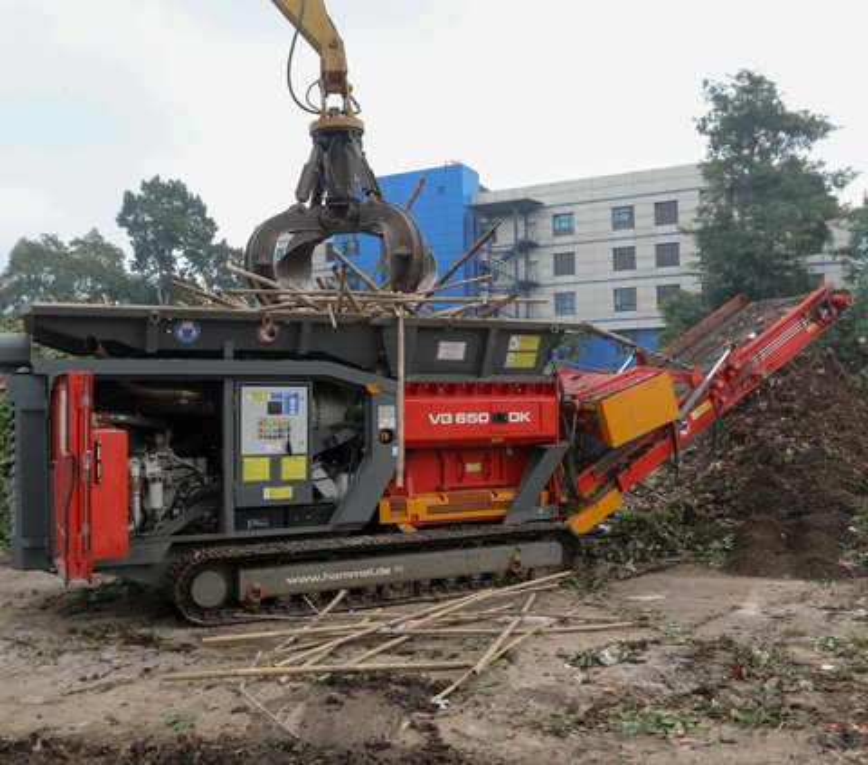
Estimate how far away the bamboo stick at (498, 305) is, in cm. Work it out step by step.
Edge pixels: (478, 312), (515, 300)
Actual span ≈ 33.1 cm
Span in pixels = √((515 − 478)² + (312 − 300)²) = 39 px
Focal length ≈ 940 px
Depth = focal length × actual span ÷ span in pixels = 940 × 33.1 ÷ 39 = 797.8 cm
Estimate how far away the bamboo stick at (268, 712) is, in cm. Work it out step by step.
Edge pixels: (238, 687), (297, 740)
Actual span ≈ 40.4 cm
Span in pixels = √((297 − 238)² + (740 − 687)²) = 79 px
Depth = focal length × actual span ÷ span in pixels = 940 × 40.4 ÷ 79 = 480.7 cm
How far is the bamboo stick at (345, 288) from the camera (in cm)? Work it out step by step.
Edge pixels: (334, 264), (353, 311)
Actual span ≈ 39.3 cm
Span in pixels = √((353 − 334)² + (311 − 264)²) = 51 px
Depth = focal length × actual span ÷ span in pixels = 940 × 39.3 ÷ 51 = 724.4 cm
